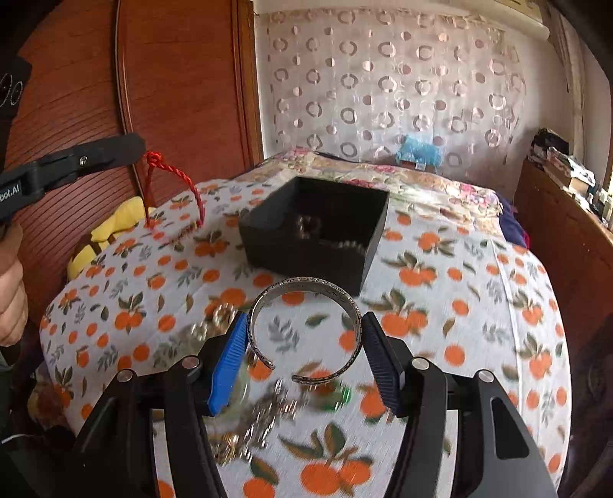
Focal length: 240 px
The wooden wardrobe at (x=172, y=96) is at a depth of 70.9cm.
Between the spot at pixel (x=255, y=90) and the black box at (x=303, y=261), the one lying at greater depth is the spot at pixel (x=255, y=90).
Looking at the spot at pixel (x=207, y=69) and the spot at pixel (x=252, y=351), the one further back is the spot at pixel (x=207, y=69).
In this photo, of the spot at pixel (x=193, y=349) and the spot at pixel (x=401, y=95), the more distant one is the spot at pixel (x=401, y=95).
